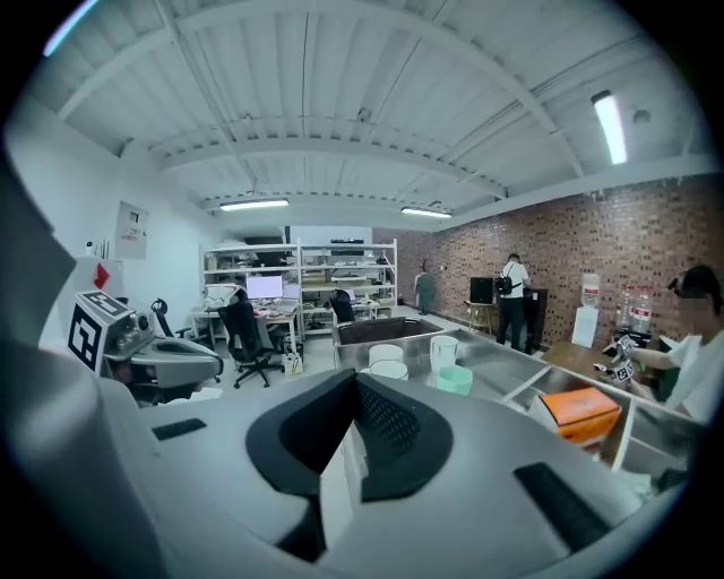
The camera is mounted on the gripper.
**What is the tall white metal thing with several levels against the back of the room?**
A shelving unit

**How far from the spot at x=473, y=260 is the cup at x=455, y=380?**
roughly 396 cm

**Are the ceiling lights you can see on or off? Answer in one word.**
On

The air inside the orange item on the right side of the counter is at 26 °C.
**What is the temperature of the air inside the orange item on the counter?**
26 °C

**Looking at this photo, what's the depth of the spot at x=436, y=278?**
roughly 461 cm

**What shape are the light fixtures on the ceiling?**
Long and straight, like bars

